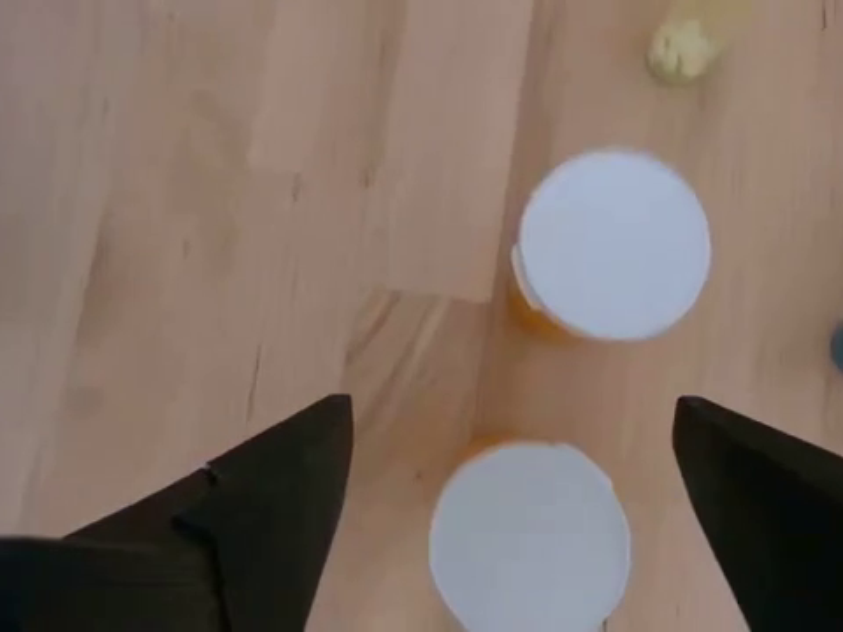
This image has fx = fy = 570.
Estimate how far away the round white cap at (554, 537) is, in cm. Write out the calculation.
Physical size ≈ 4.6 cm
Edges: (431, 537), (629, 537)
Size in the image = 629 - 431 = 198 px
Distance from the camera = focal length × physical size / size in the image = 570 × 4.6 / 198 = 13.2 cm
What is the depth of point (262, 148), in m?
0.200
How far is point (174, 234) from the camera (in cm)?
19.7
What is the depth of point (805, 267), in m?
0.201
